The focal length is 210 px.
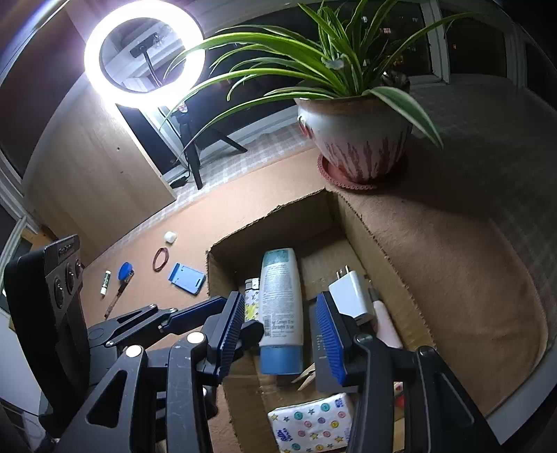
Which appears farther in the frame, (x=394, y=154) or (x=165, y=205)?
(x=165, y=205)

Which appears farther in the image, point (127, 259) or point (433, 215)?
point (127, 259)

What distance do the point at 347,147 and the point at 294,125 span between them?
0.326 metres

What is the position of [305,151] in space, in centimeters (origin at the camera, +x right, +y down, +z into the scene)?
(5.1, -17.8, 39.8)

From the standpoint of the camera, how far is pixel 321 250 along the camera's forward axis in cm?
25.9

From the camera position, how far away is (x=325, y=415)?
0.438ft

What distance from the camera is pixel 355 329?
8.2 cm

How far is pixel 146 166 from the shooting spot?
42.5 cm

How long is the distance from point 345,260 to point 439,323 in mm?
133

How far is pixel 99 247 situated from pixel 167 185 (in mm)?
376

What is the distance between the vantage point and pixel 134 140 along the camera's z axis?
1.239 feet

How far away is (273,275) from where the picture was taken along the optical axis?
234 millimetres

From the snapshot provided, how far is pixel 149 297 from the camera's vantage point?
0.344 meters

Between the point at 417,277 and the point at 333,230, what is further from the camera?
the point at 333,230

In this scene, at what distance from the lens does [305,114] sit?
0.226m

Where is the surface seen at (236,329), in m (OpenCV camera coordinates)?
(-0.020, 0.042, 0.096)

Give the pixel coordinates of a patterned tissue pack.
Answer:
(309,428)

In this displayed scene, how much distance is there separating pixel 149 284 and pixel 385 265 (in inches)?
15.90
